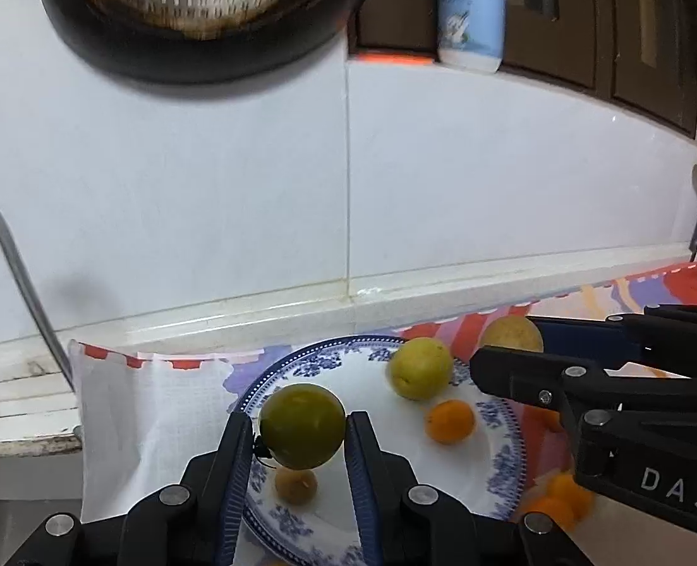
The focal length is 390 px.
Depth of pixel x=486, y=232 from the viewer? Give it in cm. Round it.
37cm
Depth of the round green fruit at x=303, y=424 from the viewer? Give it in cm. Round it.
11cm
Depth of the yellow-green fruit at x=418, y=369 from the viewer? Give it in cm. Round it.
28cm
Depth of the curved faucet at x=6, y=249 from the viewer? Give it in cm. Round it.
15cm
